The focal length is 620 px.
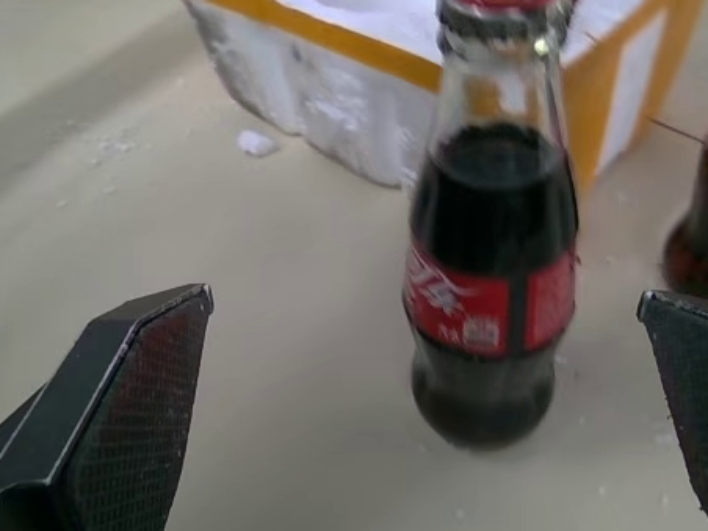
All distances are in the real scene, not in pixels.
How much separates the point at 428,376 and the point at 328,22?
15.8 cm

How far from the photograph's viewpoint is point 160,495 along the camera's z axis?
0.246 ft

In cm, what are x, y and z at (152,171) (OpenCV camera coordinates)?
(-12.9, -6.0, 39.2)

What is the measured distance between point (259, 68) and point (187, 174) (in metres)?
0.09

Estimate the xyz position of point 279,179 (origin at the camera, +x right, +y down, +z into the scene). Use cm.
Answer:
(-4.5, -5.2, 37.1)

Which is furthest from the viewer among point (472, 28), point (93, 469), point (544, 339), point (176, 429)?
point (544, 339)

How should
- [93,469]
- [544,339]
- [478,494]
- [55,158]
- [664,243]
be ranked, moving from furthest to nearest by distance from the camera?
1. [55,158]
2. [664,243]
3. [478,494]
4. [544,339]
5. [93,469]

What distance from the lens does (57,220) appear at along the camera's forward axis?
1.226 feet

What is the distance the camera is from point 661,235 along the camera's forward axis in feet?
1.02

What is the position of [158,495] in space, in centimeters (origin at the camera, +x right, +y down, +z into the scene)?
(-2.4, 2.8, 7.5)

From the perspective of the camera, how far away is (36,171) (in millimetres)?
408

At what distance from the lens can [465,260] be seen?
6.61 inches

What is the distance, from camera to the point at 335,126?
32.6 centimetres

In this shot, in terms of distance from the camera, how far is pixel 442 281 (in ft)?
0.58

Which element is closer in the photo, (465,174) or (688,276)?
(465,174)

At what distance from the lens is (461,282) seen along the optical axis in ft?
0.57

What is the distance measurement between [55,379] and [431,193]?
0.12 metres

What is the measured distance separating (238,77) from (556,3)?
27.1 cm

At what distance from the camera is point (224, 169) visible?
1.256 ft

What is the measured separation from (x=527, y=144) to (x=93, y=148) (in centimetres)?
34.9

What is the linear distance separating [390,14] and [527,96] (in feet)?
0.47

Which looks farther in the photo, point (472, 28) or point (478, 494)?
point (478, 494)
